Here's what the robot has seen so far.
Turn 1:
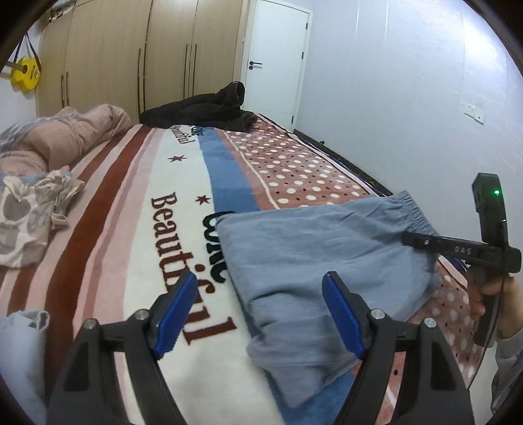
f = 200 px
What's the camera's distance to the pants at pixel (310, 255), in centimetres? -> 20.2
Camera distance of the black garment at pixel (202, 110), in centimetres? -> 75.3
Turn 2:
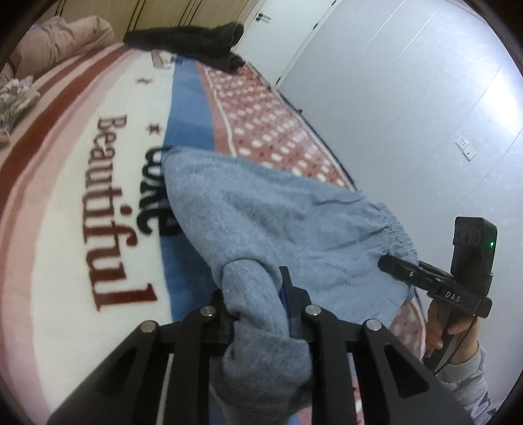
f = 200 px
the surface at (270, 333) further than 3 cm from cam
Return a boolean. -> True
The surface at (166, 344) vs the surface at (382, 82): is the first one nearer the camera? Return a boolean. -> True
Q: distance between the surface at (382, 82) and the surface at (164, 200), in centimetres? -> 196.4
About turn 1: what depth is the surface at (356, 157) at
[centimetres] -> 180.7
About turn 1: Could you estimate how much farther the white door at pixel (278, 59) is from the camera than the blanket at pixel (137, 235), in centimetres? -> 168.6
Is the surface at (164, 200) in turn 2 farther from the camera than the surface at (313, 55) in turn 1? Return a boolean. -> False
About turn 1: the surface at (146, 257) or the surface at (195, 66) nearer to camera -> surface at (146, 257)
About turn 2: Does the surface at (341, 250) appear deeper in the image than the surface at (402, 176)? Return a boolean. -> False
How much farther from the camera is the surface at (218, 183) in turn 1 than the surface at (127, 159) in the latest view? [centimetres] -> 20.4
